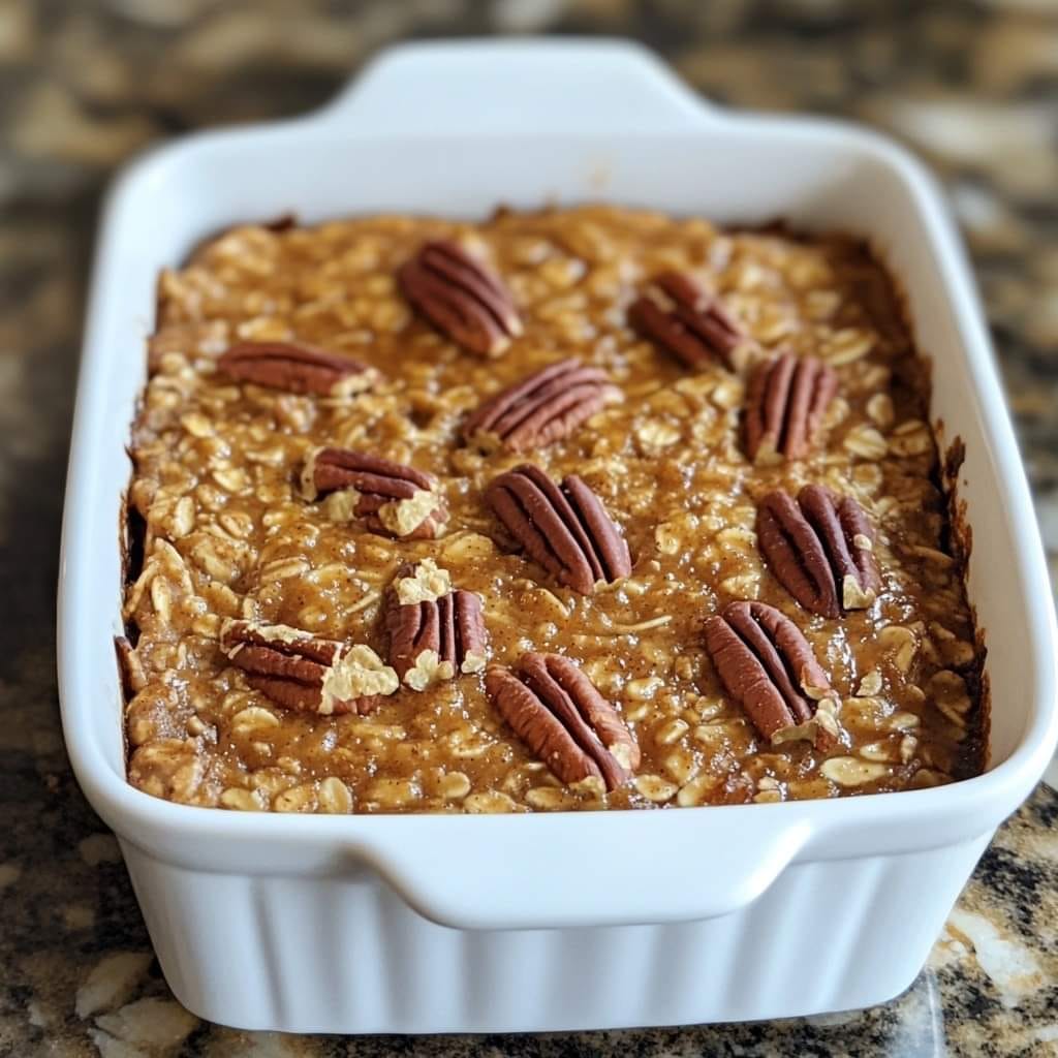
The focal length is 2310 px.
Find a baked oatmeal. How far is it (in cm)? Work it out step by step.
Pixel: (538, 524)
Endpoints: (132, 511), (952, 536)
Size in pixels = √((952 - 132)² + (536 - 511)²) = 820 px
Physical size ≈ 15.5 cm
Depth = focal length × physical size / size in pixels = 2310 × 15.5 / 820 = 43.7 cm
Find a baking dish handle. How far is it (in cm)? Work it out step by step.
Pixel: (583, 866)
Endpoints: (354, 860), (802, 846)
Size in pixels = √((802 - 354)² + (860 - 846)²) = 448 px
Physical size ≈ 7.1 cm
Depth = focal length × physical size / size in pixels = 2310 × 7.1 / 448 = 36.6 cm
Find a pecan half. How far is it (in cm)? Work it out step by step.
Pixel: (307, 667)
Endpoints: (220, 643), (392, 693)
Size in pixels = √((392 - 220)² + (693 - 643)²) = 179 px
Physical size ≈ 3.2 cm
Depth = focal length × physical size / size in pixels = 2310 × 3.2 / 179 = 41.3 cm
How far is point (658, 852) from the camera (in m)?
0.366
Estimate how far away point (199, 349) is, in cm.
47.8
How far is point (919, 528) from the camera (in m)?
0.444
